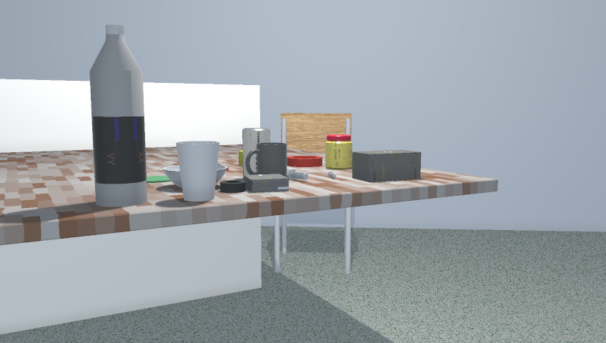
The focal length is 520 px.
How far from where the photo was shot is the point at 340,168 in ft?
4.72

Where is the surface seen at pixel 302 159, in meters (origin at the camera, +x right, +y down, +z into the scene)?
(-0.001, -0.034, 1.505)

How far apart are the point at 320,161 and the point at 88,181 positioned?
0.64 meters

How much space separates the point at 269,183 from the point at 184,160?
193mm

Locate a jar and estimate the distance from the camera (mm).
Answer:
[339, 152], 1432 mm

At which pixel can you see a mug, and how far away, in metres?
(269, 158), 1.157 metres

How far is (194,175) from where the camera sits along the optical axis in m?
0.94

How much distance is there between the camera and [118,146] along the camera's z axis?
890 mm

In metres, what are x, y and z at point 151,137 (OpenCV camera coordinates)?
(-0.651, -0.146, 2.240)

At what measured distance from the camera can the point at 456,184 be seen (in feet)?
3.92

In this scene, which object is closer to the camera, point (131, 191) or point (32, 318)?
point (131, 191)

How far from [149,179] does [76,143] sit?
105.3 centimetres

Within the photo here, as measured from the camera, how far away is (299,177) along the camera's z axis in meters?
1.21

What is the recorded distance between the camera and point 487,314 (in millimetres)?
2243

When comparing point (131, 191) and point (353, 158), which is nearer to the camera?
point (131, 191)

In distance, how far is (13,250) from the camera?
6.664 feet

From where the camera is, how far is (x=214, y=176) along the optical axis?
3.177 feet

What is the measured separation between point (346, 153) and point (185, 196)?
0.59 m

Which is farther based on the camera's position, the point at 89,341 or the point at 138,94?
the point at 89,341
